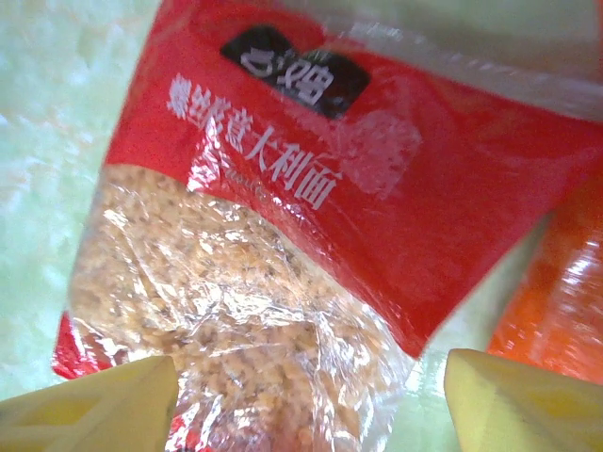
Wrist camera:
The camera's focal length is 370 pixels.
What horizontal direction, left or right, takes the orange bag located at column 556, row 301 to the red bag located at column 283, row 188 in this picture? left
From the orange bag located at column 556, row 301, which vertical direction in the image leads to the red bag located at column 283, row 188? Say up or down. up
